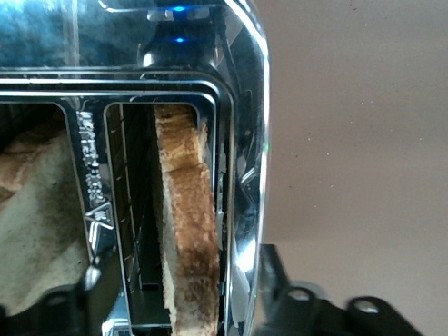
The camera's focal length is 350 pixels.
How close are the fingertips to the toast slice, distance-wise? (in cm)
5.5 cm.
